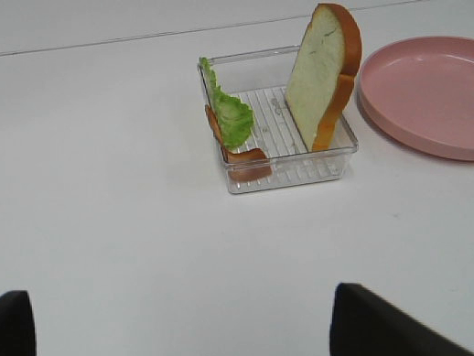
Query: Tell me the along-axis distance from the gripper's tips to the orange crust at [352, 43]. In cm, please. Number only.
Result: 33.2
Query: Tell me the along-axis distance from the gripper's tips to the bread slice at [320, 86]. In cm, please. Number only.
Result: 37.0
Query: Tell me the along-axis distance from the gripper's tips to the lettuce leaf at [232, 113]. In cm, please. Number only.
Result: 39.1
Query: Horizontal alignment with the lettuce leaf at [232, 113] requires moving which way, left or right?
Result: right
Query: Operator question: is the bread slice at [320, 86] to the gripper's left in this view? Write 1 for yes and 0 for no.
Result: 0
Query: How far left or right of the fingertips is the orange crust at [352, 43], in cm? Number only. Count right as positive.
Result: +16.2
